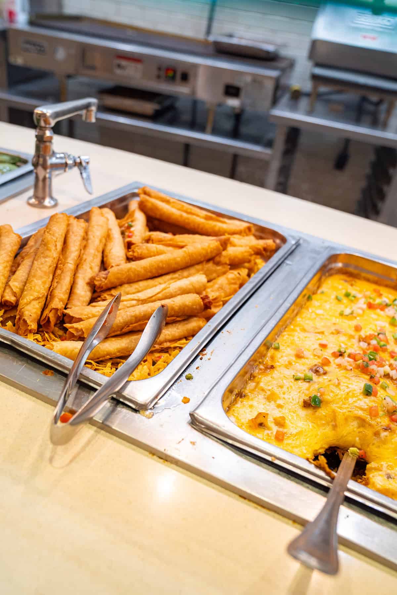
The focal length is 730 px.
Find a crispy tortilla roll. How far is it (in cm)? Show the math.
Location: (129, 341)
Edge pixels: (46, 346), (204, 325)
Size in the image = sqrt((204 - 46)^2 + (346 - 325)^2) = 159 px
Actual size: about 19.4 cm
Distance = focal length * actual size / size in the image = 730 * 19.4 / 159 = 89.1 cm
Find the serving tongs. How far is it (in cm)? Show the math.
Location: (114, 380)
Edge pixels: (51, 441), (162, 304)
Size in the image = sqrt((162 - 51)^2 + (441 - 304)^2) = 176 px
Actual size: about 19.0 cm
Distance = focal length * actual size / size in the image = 730 * 19.0 / 176 = 78.8 cm
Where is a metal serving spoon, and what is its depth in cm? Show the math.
Location: (325, 526)
Edge pixels: (309, 567), (350, 454)
Size in the image = sqrt((350 - 309)^2 + (567 - 454)^2) = 120 px
Actual size: about 10.9 cm
Distance = focal length * actual size / size in the image = 730 * 10.9 / 120 = 66.3 cm
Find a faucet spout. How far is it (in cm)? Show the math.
Location: (47, 151)
Edge pixels: (41, 208), (69, 101)
Size in the image = sqrt((69 - 41)^2 + (208 - 101)^2) = 111 px
Actual size: about 17.7 cm
Distance = focal length * actual size / size in the image = 730 * 17.7 / 111 = 116.4 cm
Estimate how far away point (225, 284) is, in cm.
104.4
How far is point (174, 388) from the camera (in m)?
0.825
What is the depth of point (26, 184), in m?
1.272
